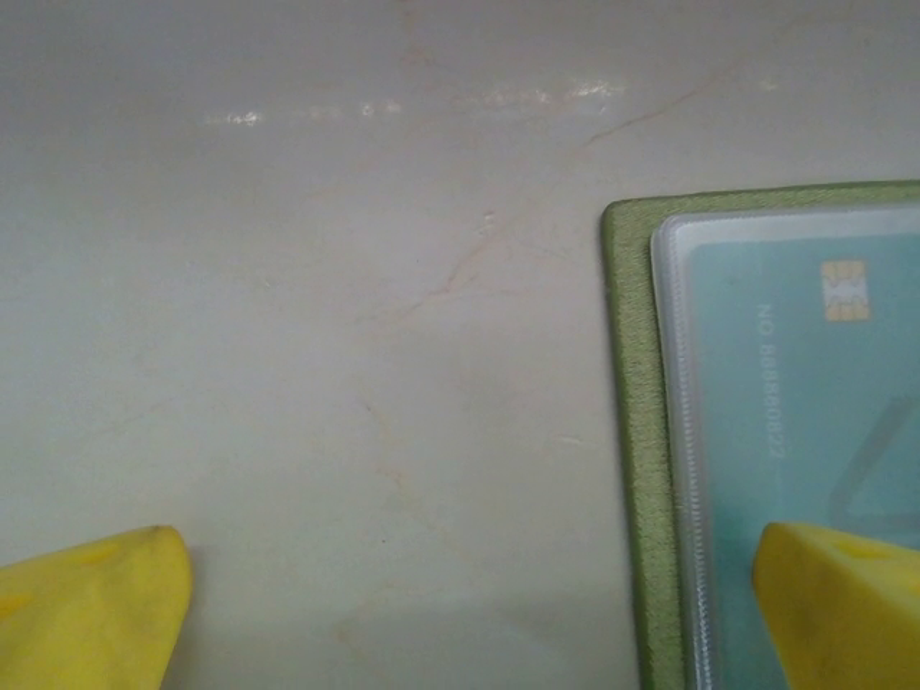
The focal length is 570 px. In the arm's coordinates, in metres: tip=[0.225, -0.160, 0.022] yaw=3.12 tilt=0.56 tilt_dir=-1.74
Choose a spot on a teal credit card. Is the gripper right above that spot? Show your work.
Teal credit card: at (805, 374)
Where the gripper would land: (466, 542)
Error right in the picture ≈ 0.060 m
Error up in the picture ≈ 0.029 m
Picture right, in the arm's axes = (cos(yaw), sin(yaw)) = (cos(3.12), sin(3.12)) = (-1.000, 0.022)
Picture up, in the arm's axes = (-sin(yaw), cos(yaw)) = (-0.022, -1.000)
Move = error right · picture right + error up · picture up = 0.060 · (-1.000, 0.022) + 0.029 · (-0.022, -1.000) = (-0.061, -0.028) m
Goal = tip + move = (0.225, -0.160) + (-0.061, -0.028) = (0.164, -0.188) m
Distance to move = √((-0.061)² + (-0.028)²) = 0.067 m
Lined up (within 0.02 m)? 0.067 ≥ 0.02, so no
